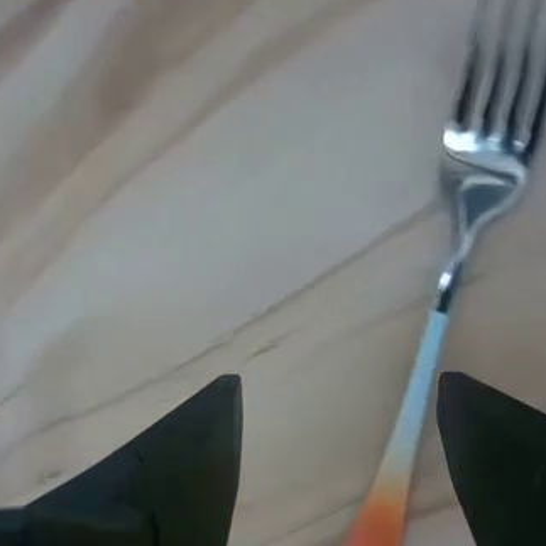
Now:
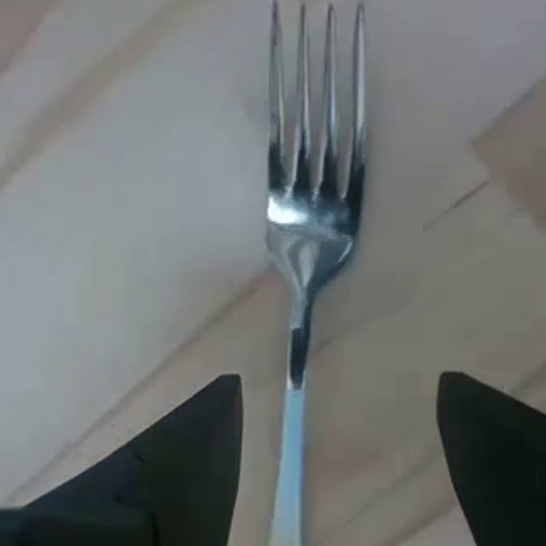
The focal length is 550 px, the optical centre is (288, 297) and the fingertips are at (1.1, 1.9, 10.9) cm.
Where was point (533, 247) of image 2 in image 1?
out of view
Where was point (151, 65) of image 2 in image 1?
[363, 17]
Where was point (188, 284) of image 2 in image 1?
[362, 209]
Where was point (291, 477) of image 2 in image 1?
[418, 391]
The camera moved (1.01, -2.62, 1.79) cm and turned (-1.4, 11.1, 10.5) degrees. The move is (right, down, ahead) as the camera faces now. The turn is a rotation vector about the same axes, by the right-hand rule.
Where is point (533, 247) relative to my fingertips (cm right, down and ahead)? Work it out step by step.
Same point in image 1: out of view, so can't triangulate
Depth by eye ≈ 12.2 cm
Right of the camera = (x - centre x) · depth / focal length = (533 - 288) · 12.2 / 550 = 5.4 cm
Down from the camera = (y - centre y) · depth / focal length = (247 - 297) · 12.2 / 550 = -1.1 cm
Offset = (right, down, depth) - fingertips = (5.4, -1.1, 12.2) - (1.1, 1.9, 10.9) = (4.3, -3.0, 1.3) cm
Between the fingers? no
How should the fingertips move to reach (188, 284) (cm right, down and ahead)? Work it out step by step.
Same point in image 1: (362, 209)
Lens distortion: small
With the camera's turn undone = (362, 209) rotated by (1.4, -11.1, -10.5) degrees = (237, 193)
Shift in y = 193 - 284 = -91 px
Pixels from centre = 193 - 297 = -104 px
Depth = (focal length · move down - pixels from centre · move ahead) / shift = (550 · (-2.62) - (-104) · 1.79) / (-91) = (-1441 - (-186.16)) / (-91) = -1254.84 / (-91) = 13.8 cm
Right of the camera = (x - centre x) · depth / focal length = (188 - 288) · 13.8 / 550 = -2.5 cm
Down from the camera = (y - centre y) · depth / focal length = (284 - 297) · 13.8 / 550 = -0.3 cm
Offset = (right, down, depth) - fingertips = (-2.5, -0.3, 13.8) - (1.1, 1.9, 10.9) = (-3.6, -2.2, 2.9) cm
Between the fingers? no
